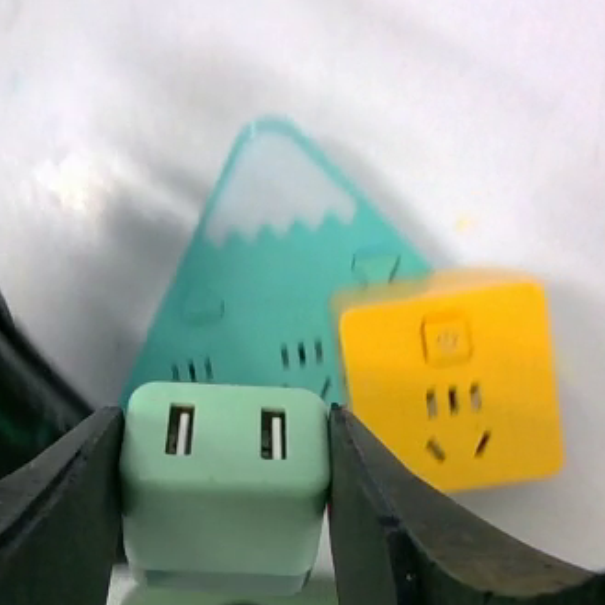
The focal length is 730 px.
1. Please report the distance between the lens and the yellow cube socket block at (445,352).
About 20.4 centimetres.
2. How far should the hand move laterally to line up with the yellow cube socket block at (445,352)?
Right by 6.0 centimetres.
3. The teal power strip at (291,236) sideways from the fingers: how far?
Right by 1.9 centimetres.
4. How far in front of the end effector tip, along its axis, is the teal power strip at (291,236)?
About 11.7 centimetres.
